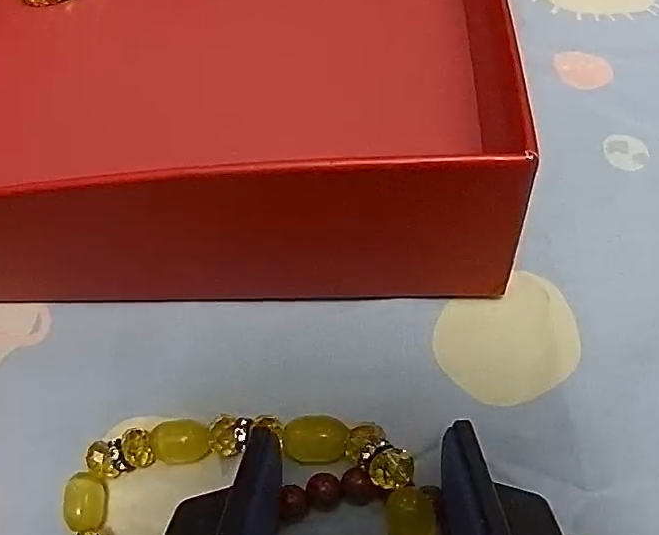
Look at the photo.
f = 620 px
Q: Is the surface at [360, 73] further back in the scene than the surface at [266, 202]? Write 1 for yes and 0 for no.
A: 1
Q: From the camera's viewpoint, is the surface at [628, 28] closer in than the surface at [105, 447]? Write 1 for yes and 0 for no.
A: 0
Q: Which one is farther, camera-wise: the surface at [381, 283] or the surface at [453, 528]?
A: the surface at [381, 283]
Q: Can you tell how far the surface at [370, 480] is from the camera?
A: 12.3 centimetres
